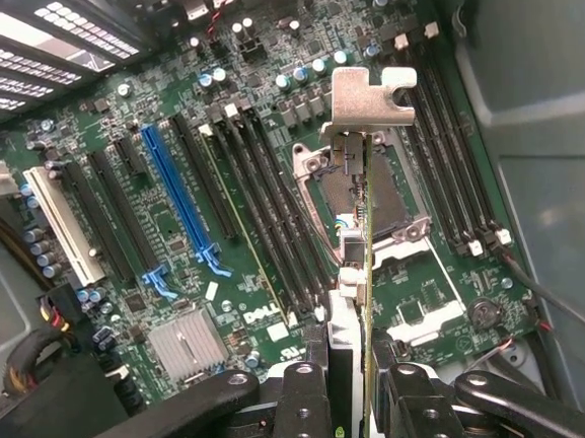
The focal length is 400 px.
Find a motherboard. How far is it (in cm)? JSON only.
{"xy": [184, 195], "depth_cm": 27.1}
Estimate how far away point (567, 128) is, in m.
0.19
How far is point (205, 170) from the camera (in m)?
0.27
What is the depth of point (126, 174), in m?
0.28
